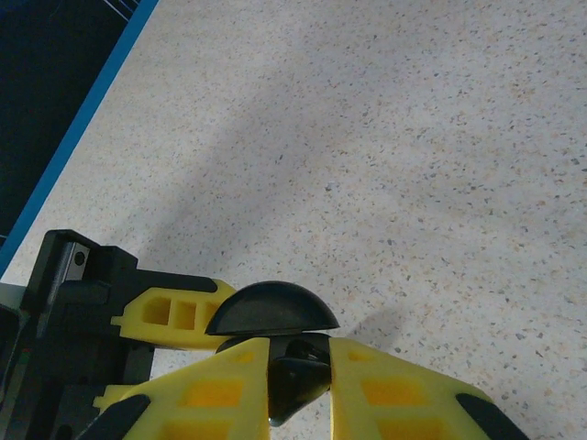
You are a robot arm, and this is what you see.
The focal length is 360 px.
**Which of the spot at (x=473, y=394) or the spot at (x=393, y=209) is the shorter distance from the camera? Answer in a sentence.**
Pretty sure it's the spot at (x=473, y=394).

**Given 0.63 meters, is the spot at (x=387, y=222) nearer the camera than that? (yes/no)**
Yes.

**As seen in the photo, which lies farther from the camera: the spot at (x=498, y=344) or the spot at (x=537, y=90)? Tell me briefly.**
Probably the spot at (x=537, y=90).

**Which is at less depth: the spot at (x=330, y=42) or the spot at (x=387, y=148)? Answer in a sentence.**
That's the spot at (x=387, y=148).

